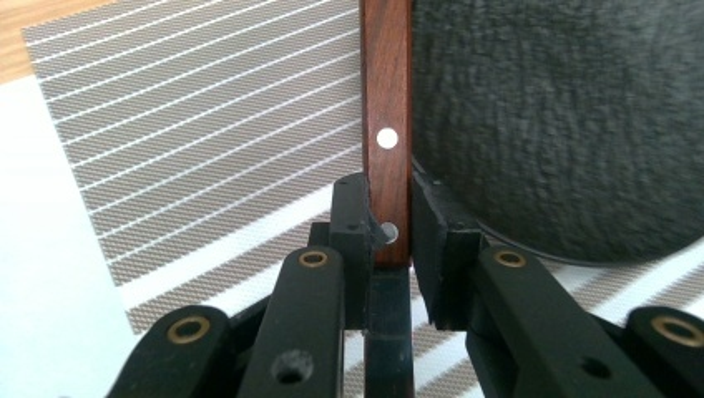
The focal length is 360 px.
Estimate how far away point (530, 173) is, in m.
0.179
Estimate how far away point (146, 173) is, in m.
0.173
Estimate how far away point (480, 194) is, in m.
0.166
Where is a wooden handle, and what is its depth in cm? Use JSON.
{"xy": [389, 78], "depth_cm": 9.8}
